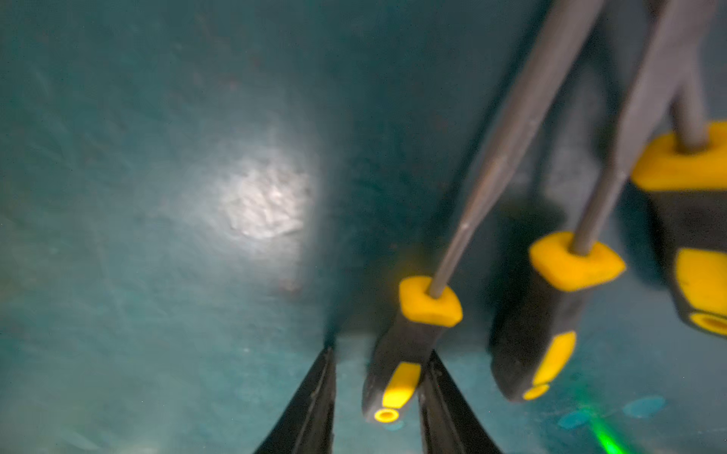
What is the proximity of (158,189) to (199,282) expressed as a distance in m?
0.030

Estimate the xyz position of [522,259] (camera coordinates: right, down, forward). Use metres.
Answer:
(0.046, 0.009, 0.073)

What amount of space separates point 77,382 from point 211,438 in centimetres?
6.6

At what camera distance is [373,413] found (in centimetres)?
9.4

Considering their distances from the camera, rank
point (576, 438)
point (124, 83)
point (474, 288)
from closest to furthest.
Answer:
point (124, 83) → point (474, 288) → point (576, 438)

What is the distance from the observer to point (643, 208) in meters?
0.065

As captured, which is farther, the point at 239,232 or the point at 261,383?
the point at 261,383

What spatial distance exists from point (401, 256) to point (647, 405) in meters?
0.142

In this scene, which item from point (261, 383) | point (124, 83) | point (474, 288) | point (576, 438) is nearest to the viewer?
point (124, 83)

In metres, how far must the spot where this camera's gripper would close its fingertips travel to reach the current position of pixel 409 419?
0.051

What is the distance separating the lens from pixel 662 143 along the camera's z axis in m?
0.053

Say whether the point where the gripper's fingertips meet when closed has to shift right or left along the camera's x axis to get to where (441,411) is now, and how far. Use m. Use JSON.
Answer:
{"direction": "right", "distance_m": 0.020}

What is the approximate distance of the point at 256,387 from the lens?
110 mm

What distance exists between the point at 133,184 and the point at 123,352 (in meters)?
0.075

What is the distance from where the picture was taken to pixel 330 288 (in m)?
0.080

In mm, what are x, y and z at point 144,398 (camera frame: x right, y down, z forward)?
(-100, 74, 116)

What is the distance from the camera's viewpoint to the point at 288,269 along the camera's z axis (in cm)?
7.7

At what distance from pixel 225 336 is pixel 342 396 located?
0.184 ft

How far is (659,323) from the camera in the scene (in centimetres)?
8.8

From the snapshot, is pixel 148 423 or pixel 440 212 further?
pixel 148 423

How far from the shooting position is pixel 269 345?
0.095 metres

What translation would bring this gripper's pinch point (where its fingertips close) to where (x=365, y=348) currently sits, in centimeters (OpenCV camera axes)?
(0.0, -0.7, 0.0)

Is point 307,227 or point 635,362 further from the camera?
point 635,362

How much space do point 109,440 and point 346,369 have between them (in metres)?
0.147

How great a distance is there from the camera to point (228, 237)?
0.233 ft

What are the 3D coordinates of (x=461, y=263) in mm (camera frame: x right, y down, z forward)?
(29, 10, 74)

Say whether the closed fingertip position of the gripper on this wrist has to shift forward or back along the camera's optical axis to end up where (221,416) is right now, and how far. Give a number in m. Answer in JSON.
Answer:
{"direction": "forward", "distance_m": 0.029}
